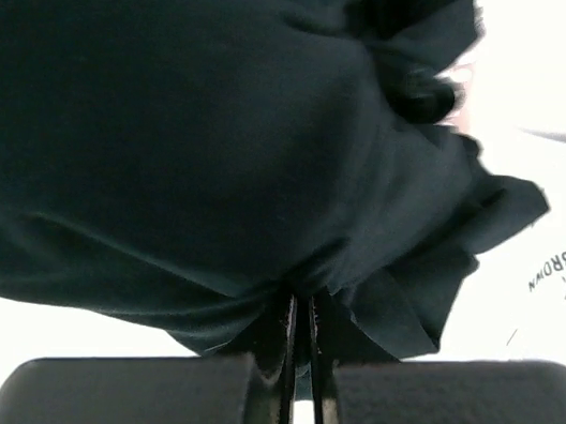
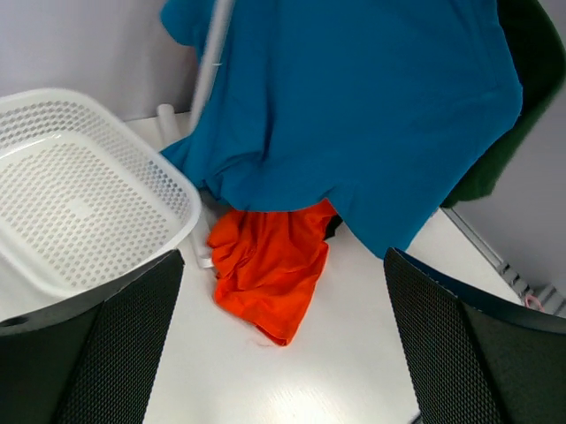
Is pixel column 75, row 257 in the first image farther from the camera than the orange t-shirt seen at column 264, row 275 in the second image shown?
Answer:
Nope
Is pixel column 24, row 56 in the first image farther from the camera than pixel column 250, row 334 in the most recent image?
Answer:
Nope
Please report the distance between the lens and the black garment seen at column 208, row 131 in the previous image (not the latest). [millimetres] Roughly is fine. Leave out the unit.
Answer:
120
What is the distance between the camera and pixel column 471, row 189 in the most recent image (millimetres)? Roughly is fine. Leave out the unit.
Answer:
623
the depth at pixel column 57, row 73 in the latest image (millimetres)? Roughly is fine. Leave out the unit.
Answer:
545
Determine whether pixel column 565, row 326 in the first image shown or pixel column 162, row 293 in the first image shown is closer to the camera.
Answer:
pixel column 162, row 293 in the first image shown
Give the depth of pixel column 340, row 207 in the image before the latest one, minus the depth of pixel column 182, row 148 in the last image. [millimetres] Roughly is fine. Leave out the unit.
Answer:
-443
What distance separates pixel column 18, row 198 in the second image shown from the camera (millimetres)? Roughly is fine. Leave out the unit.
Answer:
516
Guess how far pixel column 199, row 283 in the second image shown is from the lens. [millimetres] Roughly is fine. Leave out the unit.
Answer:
530
